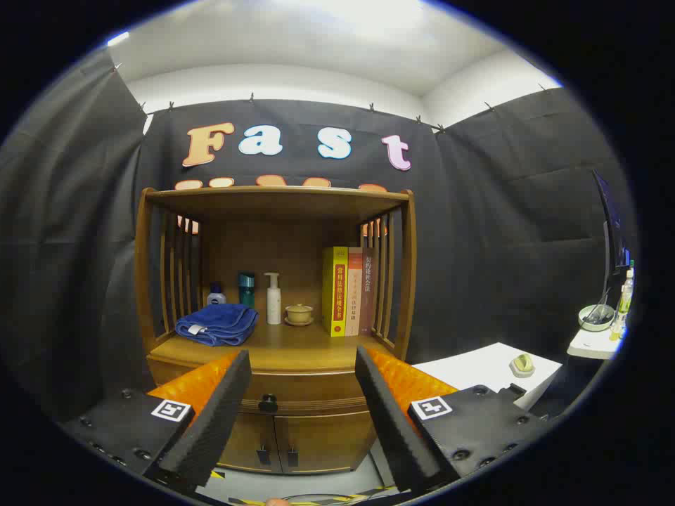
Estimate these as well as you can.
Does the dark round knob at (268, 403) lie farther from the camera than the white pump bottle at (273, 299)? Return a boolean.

false

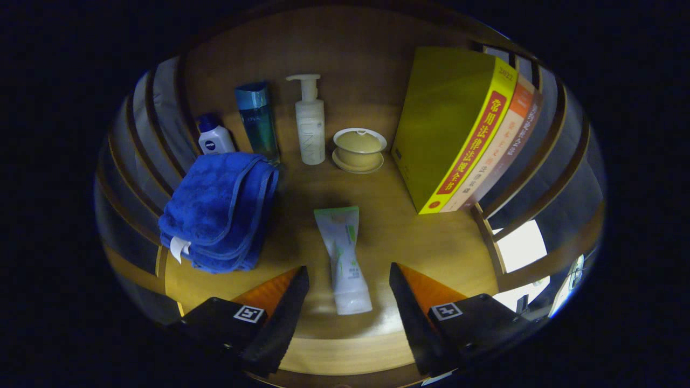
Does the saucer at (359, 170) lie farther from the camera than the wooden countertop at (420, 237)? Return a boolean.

true

